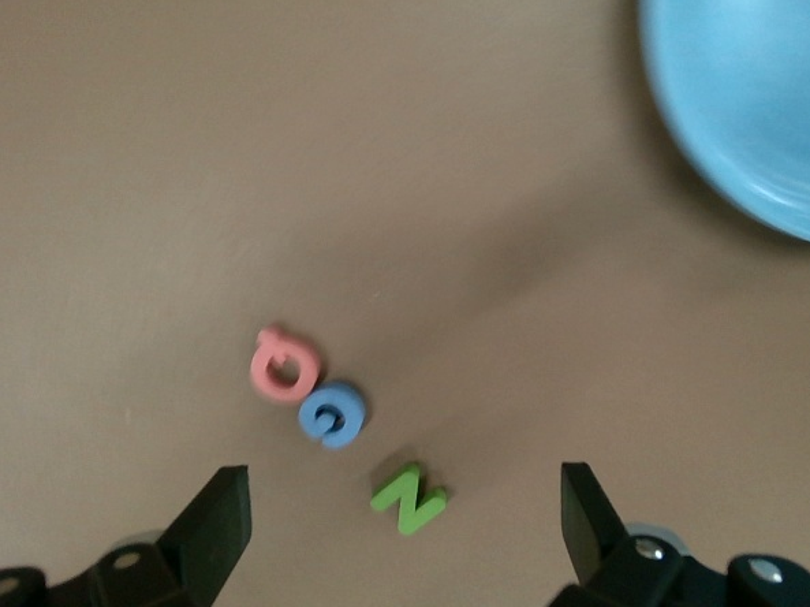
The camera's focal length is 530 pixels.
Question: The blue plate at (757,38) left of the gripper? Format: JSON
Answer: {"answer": false}

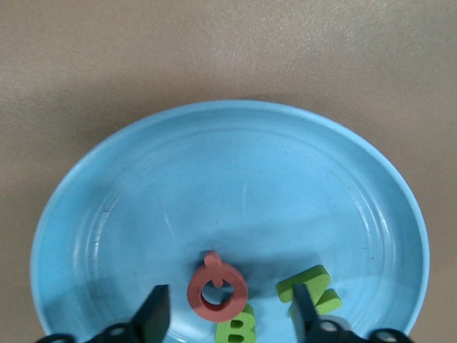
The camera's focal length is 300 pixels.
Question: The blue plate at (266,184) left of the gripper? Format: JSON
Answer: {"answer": false}

